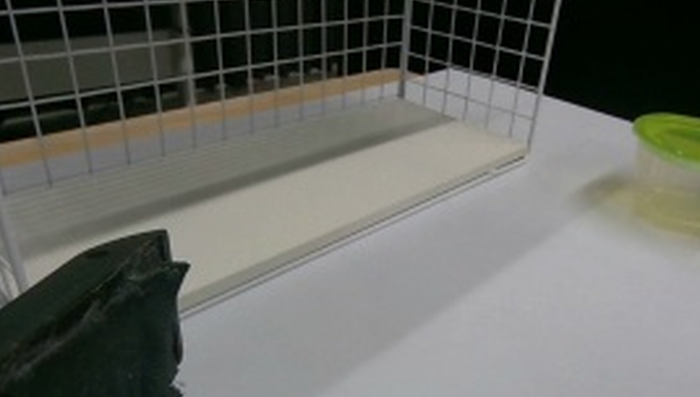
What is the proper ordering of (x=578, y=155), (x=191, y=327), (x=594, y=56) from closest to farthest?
(x=191, y=327), (x=578, y=155), (x=594, y=56)

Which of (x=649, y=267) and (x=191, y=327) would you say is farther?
(x=649, y=267)

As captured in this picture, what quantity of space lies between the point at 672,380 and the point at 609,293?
0.070 m

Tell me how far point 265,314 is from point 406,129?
0.263 metres

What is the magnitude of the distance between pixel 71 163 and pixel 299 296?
8.04 inches

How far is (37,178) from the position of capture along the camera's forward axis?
15.16 inches

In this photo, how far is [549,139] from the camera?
21.56 inches

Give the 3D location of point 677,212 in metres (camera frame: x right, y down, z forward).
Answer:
(0.242, 0.010, 0.397)

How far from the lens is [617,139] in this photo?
0.558 metres

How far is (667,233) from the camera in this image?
1.280ft

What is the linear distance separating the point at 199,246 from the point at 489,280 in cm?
16.9

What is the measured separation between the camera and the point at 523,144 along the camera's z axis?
0.492m

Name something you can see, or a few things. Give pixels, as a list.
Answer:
- white wire basket (173,40)

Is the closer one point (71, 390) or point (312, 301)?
point (71, 390)

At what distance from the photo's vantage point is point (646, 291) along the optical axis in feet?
1.071

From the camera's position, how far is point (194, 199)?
1.227 ft

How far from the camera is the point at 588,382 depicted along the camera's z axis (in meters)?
0.258

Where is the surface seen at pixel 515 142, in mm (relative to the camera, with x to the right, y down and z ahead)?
(148, -50, 497)
